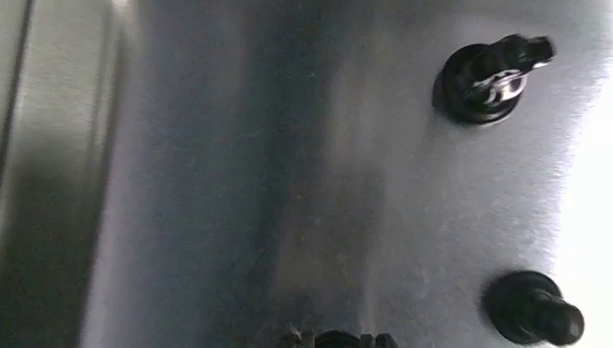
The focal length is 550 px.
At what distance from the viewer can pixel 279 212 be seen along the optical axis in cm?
12.5

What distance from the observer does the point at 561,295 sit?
4.57 inches

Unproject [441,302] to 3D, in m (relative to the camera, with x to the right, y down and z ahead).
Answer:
(0.030, 0.029, 0.123)

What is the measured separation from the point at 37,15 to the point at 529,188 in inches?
4.74

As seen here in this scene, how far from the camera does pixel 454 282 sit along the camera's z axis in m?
0.123

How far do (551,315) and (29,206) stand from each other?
0.372ft

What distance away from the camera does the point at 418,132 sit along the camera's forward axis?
0.412ft

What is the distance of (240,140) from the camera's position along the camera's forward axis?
4.96 inches

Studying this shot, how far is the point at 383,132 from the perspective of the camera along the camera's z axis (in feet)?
0.412

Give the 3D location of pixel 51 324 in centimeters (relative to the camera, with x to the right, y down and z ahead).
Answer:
(-5.7, 3.3, 12.4)

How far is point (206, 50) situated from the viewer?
0.417 ft

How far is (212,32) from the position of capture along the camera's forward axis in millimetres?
127

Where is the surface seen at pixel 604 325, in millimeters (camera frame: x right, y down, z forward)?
(67, 34, 121)

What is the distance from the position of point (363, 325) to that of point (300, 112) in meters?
0.050

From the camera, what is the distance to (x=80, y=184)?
0.414 feet

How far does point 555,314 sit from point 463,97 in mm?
47

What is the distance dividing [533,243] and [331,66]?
2.40 inches

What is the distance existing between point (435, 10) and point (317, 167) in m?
0.046
